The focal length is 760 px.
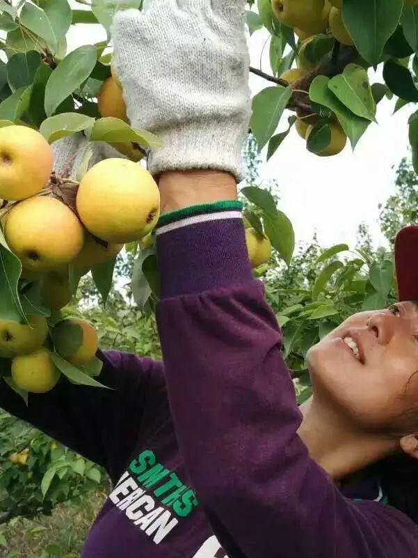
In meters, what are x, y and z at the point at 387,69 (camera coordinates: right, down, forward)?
(0.33, -0.38, 1.41)

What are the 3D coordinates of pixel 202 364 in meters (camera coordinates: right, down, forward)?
(-0.01, 0.11, 0.94)

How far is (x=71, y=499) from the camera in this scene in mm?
4293

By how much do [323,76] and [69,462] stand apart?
7.30 feet

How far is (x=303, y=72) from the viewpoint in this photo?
1.46 m

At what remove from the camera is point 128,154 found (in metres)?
1.06

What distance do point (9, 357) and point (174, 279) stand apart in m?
0.35

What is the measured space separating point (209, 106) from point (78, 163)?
0.18 meters

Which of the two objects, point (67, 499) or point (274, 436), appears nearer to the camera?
point (274, 436)

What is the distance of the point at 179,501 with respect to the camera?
1.30 meters

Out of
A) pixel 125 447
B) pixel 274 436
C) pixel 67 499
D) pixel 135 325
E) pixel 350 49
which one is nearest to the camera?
pixel 274 436

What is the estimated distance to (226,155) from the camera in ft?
3.28

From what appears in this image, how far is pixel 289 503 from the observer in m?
0.94

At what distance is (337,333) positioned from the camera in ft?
4.85

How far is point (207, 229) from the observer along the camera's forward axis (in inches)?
38.3

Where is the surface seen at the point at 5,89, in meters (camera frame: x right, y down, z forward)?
(-0.29, -0.27, 1.12)

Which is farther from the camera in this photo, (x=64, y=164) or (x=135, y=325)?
(x=135, y=325)

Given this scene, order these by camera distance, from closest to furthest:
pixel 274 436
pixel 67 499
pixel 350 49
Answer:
pixel 274 436 < pixel 350 49 < pixel 67 499

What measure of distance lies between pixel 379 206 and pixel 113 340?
23.6ft

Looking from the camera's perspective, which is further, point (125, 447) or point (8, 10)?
point (125, 447)

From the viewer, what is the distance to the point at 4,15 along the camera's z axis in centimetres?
106

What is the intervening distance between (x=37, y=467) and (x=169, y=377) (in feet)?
11.1

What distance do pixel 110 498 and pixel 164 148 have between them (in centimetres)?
76
